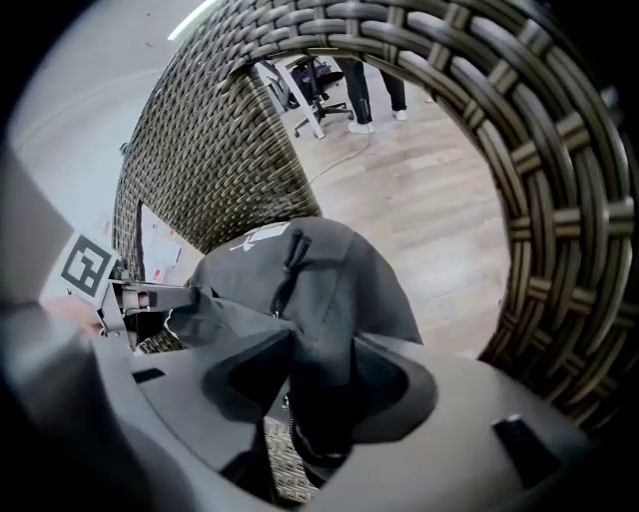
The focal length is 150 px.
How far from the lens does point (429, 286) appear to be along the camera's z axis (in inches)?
18.32

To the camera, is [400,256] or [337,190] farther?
[337,190]

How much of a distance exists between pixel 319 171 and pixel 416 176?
2.071 ft

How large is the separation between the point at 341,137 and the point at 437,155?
76.9 centimetres

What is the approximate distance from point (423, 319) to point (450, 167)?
77.4 cm

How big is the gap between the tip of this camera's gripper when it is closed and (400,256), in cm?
54.2

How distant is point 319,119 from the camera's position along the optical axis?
120.3 cm

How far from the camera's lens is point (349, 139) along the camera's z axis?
39.10 inches

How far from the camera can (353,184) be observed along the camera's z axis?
0.787m

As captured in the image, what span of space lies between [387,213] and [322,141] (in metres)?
1.003

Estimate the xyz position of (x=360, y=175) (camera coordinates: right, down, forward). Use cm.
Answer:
(21.8, -47.2, 79.4)

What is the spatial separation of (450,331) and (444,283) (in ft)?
0.548

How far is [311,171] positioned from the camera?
1004mm

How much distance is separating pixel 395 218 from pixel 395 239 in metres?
0.105

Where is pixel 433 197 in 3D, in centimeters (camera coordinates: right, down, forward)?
(50.5, -27.2, 57.0)

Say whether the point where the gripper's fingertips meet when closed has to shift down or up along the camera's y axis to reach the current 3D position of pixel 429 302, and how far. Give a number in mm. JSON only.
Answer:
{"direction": "down", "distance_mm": 105}

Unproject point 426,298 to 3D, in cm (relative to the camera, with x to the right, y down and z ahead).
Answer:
(36.3, 14.5, 45.6)

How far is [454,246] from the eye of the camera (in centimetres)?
46.8

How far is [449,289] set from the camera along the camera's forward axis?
43.0cm

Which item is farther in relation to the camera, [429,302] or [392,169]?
[392,169]

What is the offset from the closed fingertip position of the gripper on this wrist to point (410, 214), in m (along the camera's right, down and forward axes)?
(0.390, -0.239, 0.484)

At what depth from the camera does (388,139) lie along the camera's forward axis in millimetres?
830

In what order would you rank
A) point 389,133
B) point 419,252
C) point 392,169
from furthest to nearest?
point 389,133
point 392,169
point 419,252

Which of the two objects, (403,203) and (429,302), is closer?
(429,302)

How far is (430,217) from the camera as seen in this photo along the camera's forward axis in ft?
1.798

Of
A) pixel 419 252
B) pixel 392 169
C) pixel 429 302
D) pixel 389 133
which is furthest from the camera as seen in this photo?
pixel 389 133
